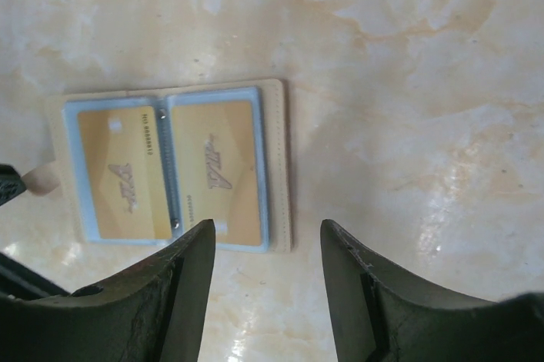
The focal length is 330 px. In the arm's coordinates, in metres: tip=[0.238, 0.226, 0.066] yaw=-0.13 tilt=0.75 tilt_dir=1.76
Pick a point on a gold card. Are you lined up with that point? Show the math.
Gold card: pixel (118, 131)
Where the gripper would land if it went straight down: (294, 200)
Offset right in the picture ≈ -0.117 m
Offset up in the picture ≈ 0.040 m
Picture right, in the arm's axes = (cos(yaw), sin(yaw)) = (cos(-0.13), sin(-0.13)) = (0.992, -0.130)
Picture up, in the arm's axes = (-sin(yaw), cos(yaw)) = (0.130, 0.992)
Move = offset right * picture right + offset up * picture up = -0.117 * (0.992, -0.130) + 0.040 * (0.130, 0.992) = (-0.111, 0.055) m
Target = tip + move = (0.238, 0.226) + (-0.111, 0.055) = (0.127, 0.281) m
Distance to move = sqrt((-0.111)^2 + 0.055^2) = 0.124 m
Lined up (within 0.02 m)? 0.124 >= 0.02, so no
